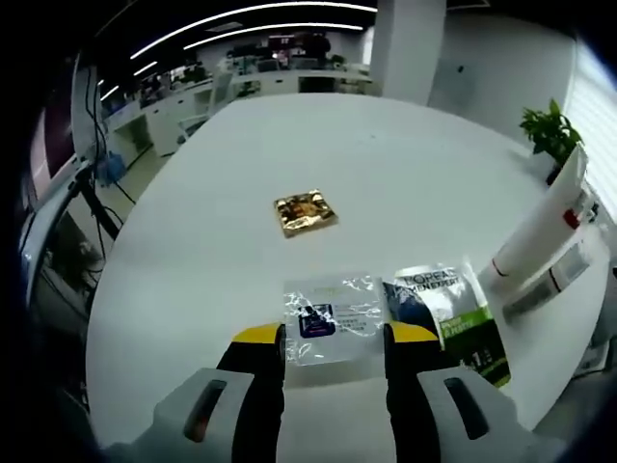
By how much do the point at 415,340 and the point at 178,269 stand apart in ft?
0.753

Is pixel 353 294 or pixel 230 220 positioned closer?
pixel 353 294

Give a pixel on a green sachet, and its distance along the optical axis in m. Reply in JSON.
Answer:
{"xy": [454, 313], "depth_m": 0.159}

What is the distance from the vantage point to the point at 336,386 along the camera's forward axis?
125 mm

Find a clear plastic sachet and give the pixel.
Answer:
[333, 310]

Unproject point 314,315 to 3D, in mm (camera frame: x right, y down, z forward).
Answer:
(-9, 49, 122)

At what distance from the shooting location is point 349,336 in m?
0.112

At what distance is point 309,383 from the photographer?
0.126 meters

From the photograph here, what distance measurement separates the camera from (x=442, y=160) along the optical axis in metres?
0.375

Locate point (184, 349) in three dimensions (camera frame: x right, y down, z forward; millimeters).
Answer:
(-129, 100, 128)

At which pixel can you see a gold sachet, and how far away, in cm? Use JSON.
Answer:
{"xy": [307, 213], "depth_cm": 23.9}

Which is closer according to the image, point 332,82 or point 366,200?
point 366,200

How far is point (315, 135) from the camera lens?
40.0 cm

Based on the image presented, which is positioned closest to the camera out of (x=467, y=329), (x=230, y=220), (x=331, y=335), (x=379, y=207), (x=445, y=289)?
(x=331, y=335)

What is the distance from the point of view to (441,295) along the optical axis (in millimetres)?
173

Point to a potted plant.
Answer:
(551, 134)

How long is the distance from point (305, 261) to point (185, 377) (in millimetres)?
165

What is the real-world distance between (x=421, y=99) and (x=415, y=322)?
117.93 inches

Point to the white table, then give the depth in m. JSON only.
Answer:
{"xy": [386, 163], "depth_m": 0.334}

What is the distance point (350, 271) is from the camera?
0.633 ft

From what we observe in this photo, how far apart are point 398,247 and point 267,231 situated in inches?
5.73

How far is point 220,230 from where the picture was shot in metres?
0.219
